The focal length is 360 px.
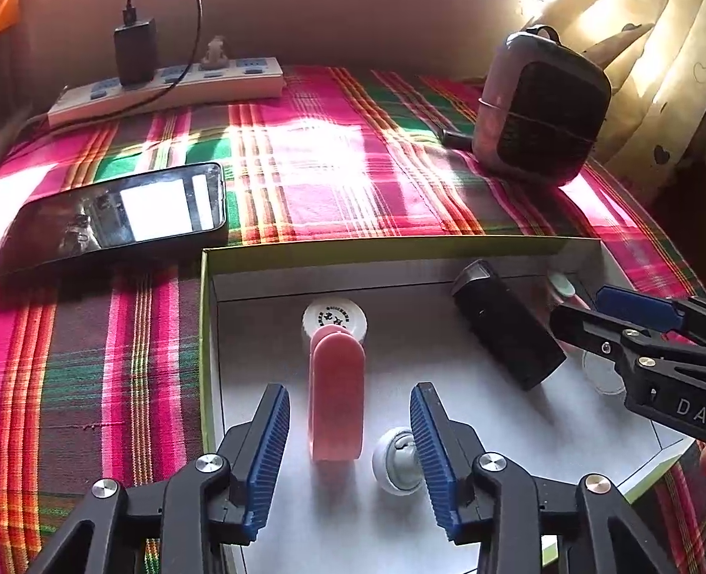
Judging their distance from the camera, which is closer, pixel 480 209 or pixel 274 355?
pixel 274 355

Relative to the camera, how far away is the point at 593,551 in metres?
0.04

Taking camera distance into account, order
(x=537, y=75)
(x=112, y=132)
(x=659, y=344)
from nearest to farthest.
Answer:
(x=659, y=344) < (x=537, y=75) < (x=112, y=132)

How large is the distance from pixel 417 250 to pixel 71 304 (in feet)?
0.60

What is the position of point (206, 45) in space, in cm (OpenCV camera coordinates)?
(-19.6, -33.0, 38.1)

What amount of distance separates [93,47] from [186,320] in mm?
472

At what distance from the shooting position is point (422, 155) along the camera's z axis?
0.29 metres

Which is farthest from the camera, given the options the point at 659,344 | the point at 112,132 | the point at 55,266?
the point at 112,132

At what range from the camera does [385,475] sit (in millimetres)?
114

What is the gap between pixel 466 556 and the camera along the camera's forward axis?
0.11 metres

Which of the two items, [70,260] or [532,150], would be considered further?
[532,150]

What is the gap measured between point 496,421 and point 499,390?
0.054 ft

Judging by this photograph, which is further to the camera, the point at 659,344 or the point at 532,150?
the point at 532,150

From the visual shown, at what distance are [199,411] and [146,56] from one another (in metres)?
0.35

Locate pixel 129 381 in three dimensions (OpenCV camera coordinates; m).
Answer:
(-0.099, 0.041, 0.135)

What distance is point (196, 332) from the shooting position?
156mm

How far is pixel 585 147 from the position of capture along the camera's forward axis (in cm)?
26.1

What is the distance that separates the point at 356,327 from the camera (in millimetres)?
148

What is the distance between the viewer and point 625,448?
0.15 meters

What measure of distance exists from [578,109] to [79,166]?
416mm

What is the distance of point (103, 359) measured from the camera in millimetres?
138

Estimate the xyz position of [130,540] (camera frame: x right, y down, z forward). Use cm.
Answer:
(-5.1, 5.7, 5.6)

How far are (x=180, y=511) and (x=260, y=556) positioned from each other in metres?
0.07
